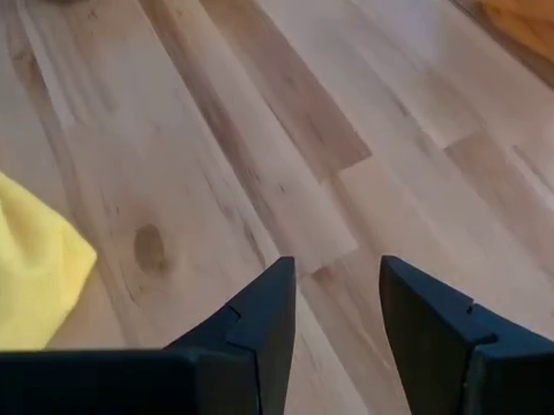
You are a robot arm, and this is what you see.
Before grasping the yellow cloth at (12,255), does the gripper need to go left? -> yes
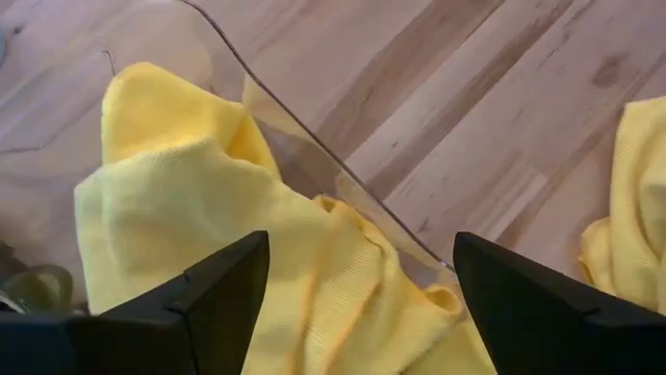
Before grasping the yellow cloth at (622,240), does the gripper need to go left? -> no
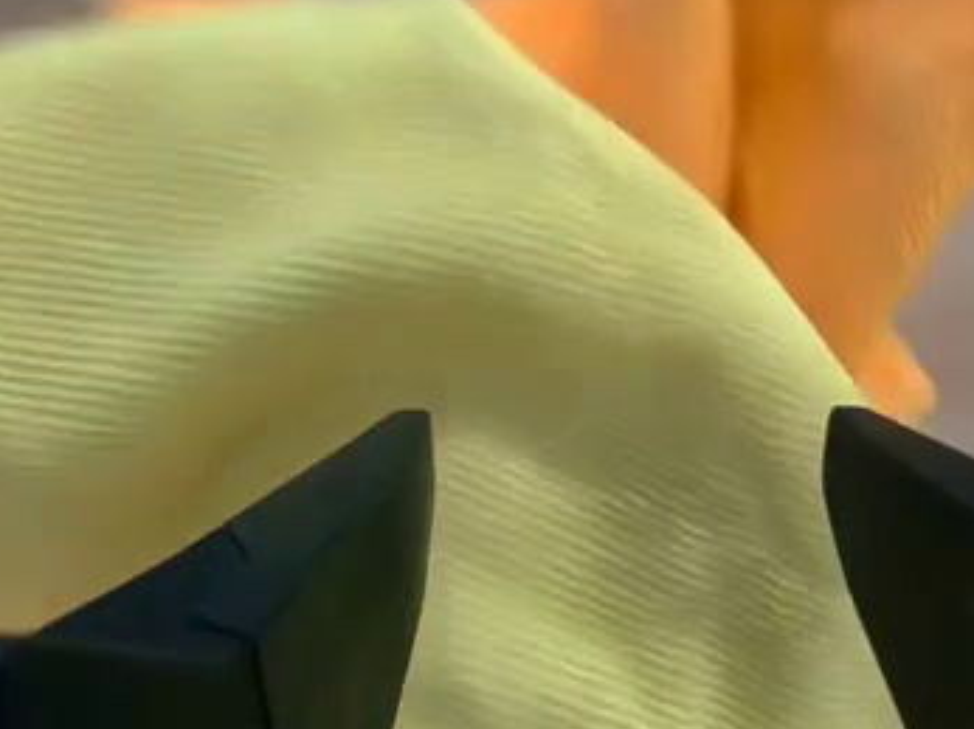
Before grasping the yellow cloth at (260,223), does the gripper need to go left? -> yes
